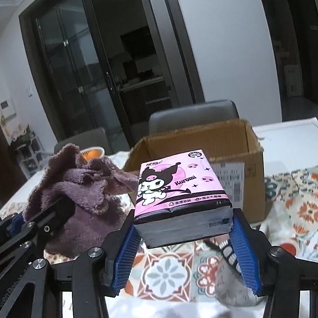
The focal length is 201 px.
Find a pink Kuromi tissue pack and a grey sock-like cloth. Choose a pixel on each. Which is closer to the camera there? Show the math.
Pink Kuromi tissue pack: at (179, 186), depth ≈ 11.2 cm
Grey sock-like cloth: at (234, 280), depth ≈ 24.1 cm
Depths: 11.2 < 24.1
Closer: pink Kuromi tissue pack
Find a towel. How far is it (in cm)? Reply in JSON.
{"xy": [77, 190], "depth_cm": 14.1}
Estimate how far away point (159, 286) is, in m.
0.281
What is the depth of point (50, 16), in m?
1.248
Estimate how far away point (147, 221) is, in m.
0.097
